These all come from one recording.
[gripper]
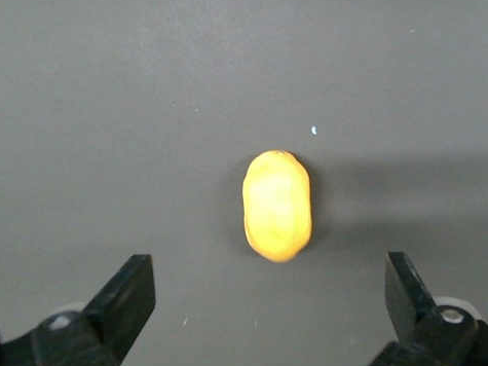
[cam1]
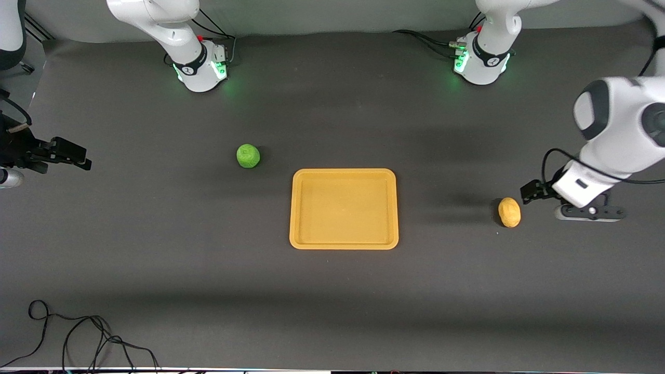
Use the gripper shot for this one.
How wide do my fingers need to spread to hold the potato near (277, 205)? Somewhere near 5.5 centimeters.
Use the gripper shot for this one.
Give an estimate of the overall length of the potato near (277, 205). It's about 9.2 centimeters long.
